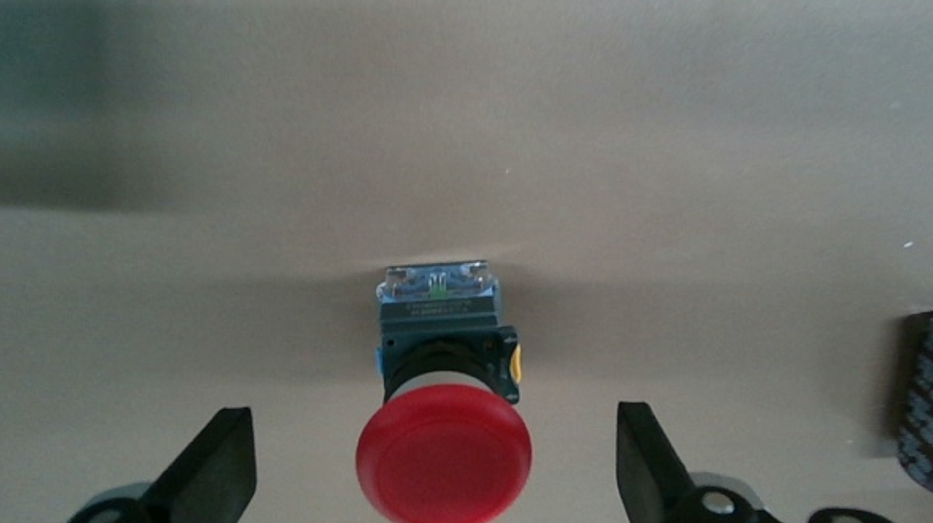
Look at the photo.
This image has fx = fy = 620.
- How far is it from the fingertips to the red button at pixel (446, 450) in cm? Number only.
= 3.6
